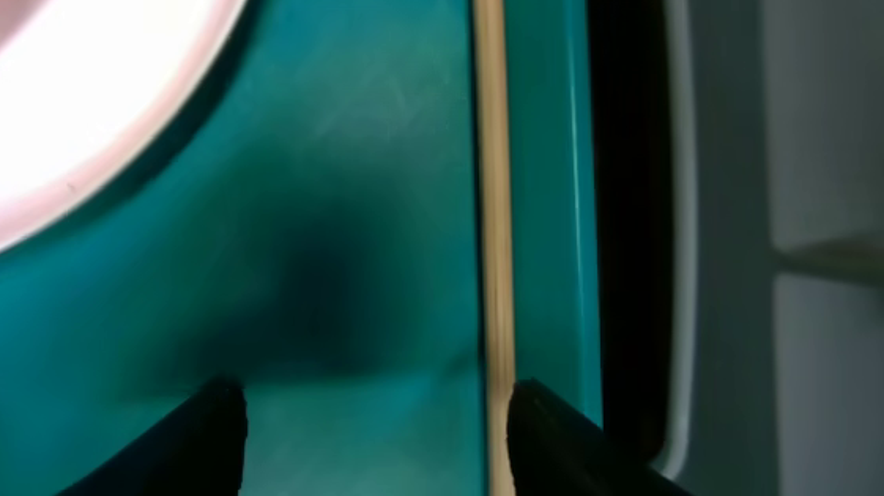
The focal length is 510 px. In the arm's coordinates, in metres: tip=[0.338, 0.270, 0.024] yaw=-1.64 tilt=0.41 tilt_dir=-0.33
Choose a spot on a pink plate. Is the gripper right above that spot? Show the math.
Pink plate: at (19, 79)
Going straight down, the gripper lands at: (362, 358)
Gap right in the image ≈ -0.074 m
Gap up in the image ≈ 0.064 m
Image right, in the arm's axes = (cos(yaw), sin(yaw)) = (cos(-1.64), sin(-1.64)) = (-0.069, -0.998)
Image up, in the arm's axes = (-sin(yaw), cos(yaw)) = (0.998, -0.069)
Move = gap right × image right + gap up × image up = -0.074 × (-0.069, -0.998) + 0.064 × (0.998, -0.069) = (0.069, 0.069) m
New position = tip + move = (0.338, 0.270) + (0.069, 0.069) = (0.407, 0.339) m
Length of the move = √(0.069² + 0.069²) = 0.098 m
Lined up (within 0.02 m)? 0.098 ≥ 0.02, so no
